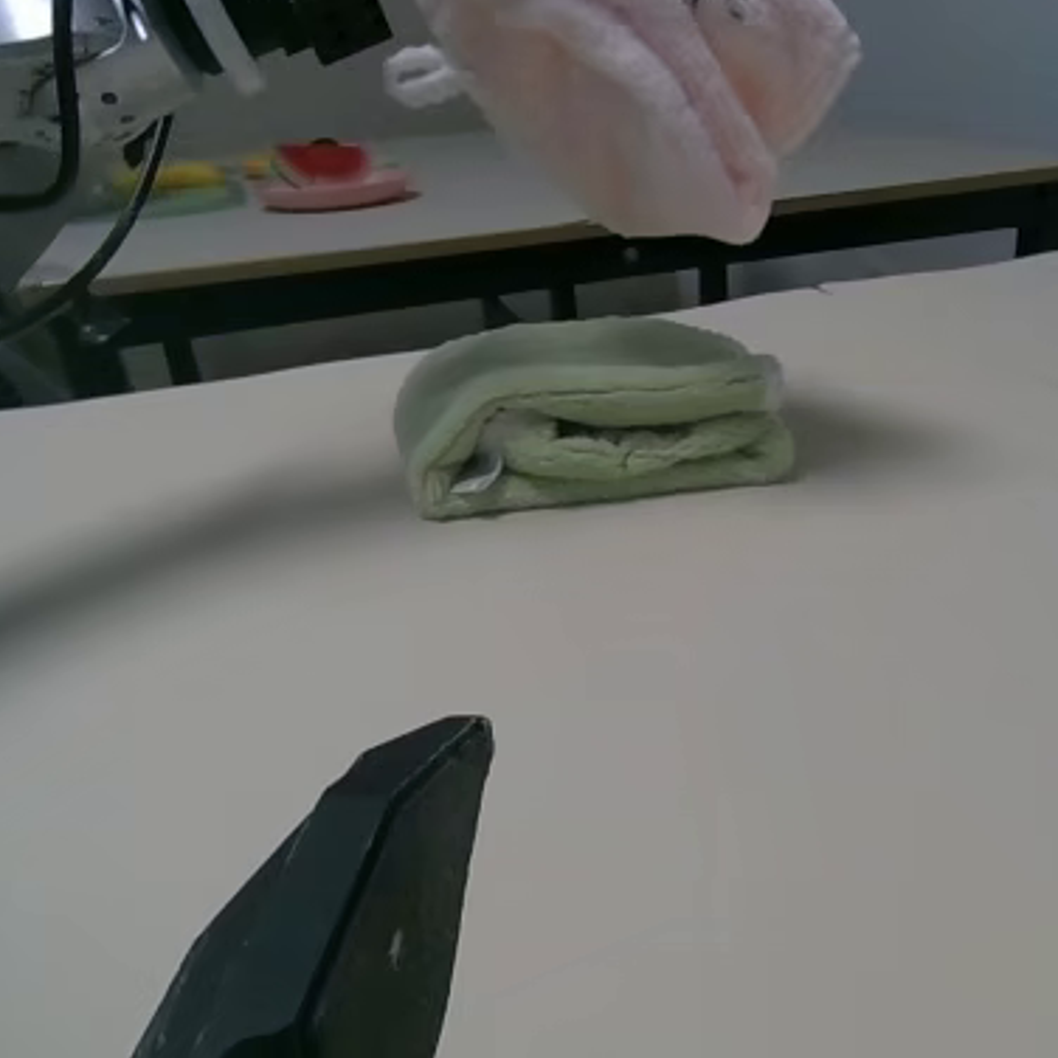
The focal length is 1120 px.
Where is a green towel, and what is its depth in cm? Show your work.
Position in the image: (609, 409)
Endpoints: (399, 432), (779, 389)
Size in the image = √((779 - 399)² + (432 - 389)²) = 382 px
True size ≈ 17.0 cm
Distance = focal length · true size / size in the image = 1120 · 17.0 / 382 = 49.8 cm
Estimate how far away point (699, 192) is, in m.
0.40
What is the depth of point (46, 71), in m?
0.37
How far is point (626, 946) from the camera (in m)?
0.25
